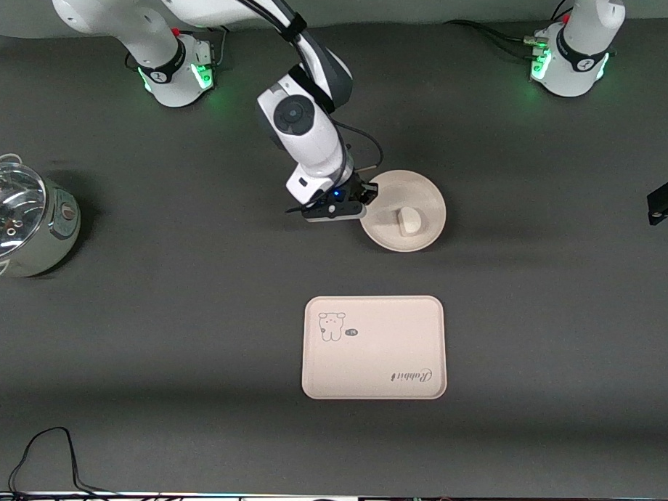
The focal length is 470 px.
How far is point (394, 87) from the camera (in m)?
1.247
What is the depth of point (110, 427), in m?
0.992
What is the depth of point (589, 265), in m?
1.067
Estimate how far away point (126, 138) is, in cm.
124.3
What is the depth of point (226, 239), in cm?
113.0
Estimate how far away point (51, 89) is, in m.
1.315
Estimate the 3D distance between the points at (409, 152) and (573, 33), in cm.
45.6
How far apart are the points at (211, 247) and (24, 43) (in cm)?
89.2
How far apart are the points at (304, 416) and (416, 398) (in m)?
0.236
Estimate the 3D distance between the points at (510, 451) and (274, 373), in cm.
50.6
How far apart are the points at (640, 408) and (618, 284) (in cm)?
26.0
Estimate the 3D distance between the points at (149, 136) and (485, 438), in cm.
108.4
